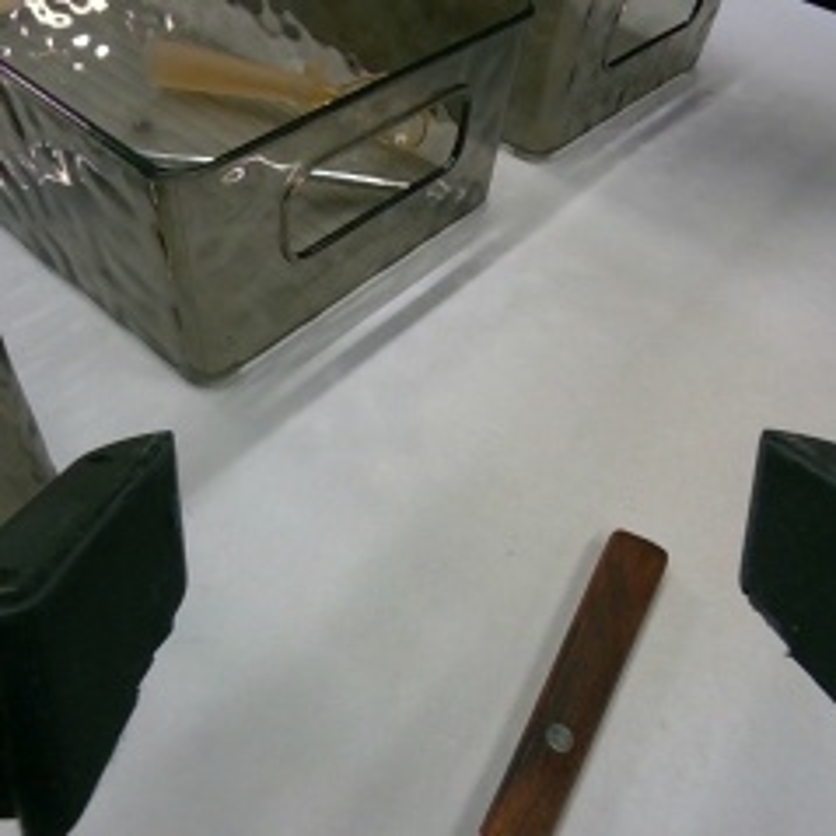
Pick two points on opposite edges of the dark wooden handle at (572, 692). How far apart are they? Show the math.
Real size ≈ 1.5 cm
Edge pixels: (546, 681), (603, 706)
Apparent size = √((603 - 546)² + (706 - 681)²) = 62 px
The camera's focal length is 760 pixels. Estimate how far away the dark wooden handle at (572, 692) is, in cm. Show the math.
Distance = focal length × real size / apparent size = 760 × 1.5 / 62 = 18.4 cm
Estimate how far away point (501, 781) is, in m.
0.164
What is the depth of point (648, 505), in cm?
22.3
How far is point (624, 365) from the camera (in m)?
0.258
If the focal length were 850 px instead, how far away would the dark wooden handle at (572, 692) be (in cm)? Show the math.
Distance = focal length × real size / apparent size = 850 × 1.5 / 62 = 20.6 cm
